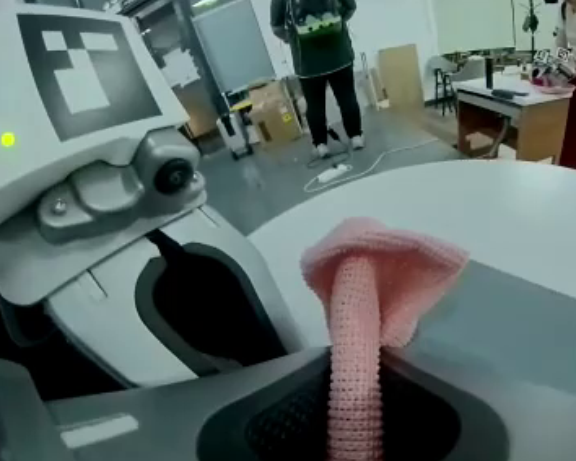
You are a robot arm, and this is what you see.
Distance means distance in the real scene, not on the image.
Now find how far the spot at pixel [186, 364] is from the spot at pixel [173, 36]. About 468.0 cm.
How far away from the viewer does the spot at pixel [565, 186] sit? About 13.5 cm.
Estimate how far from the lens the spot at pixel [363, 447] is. About 6.6 cm.
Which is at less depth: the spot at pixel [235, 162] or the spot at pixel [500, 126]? The spot at pixel [500, 126].
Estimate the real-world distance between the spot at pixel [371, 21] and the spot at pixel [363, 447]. About 413.8 cm.
